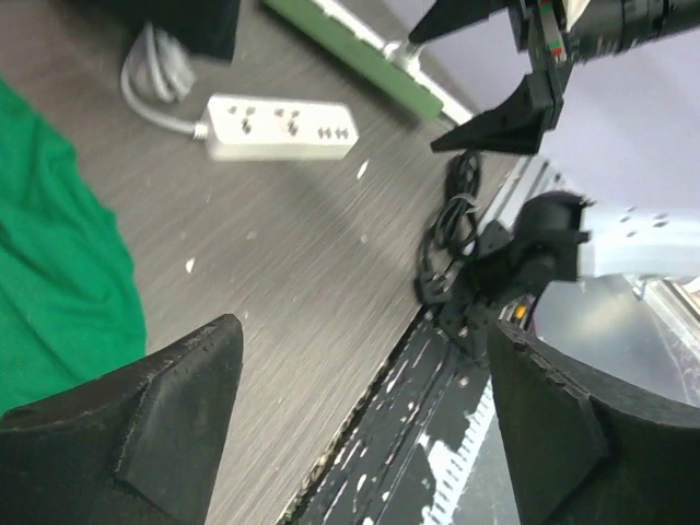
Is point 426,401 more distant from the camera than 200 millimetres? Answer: yes
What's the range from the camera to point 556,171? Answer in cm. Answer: around 76.3 centimetres
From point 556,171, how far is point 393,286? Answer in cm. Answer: around 43.0 centimetres
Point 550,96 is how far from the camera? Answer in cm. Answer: around 26.6 centimetres
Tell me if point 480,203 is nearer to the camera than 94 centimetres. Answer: yes
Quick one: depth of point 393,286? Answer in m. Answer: around 0.503 metres
